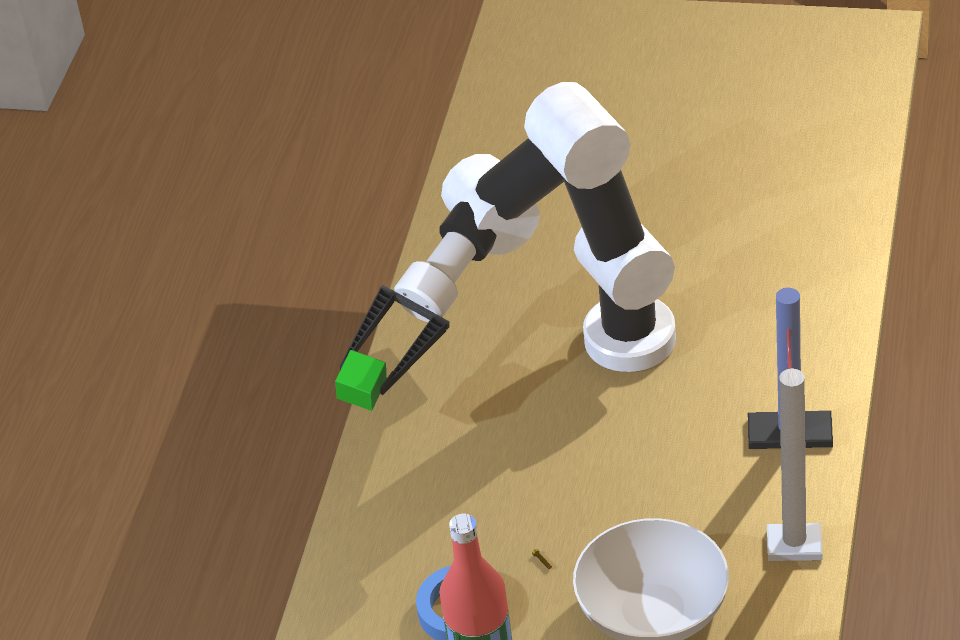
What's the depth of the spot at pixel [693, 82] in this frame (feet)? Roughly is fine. 13 feet
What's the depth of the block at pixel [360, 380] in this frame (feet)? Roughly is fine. 11 feet
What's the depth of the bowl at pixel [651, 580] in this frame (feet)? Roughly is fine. 11 feet
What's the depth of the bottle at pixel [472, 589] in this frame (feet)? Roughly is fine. 10 feet
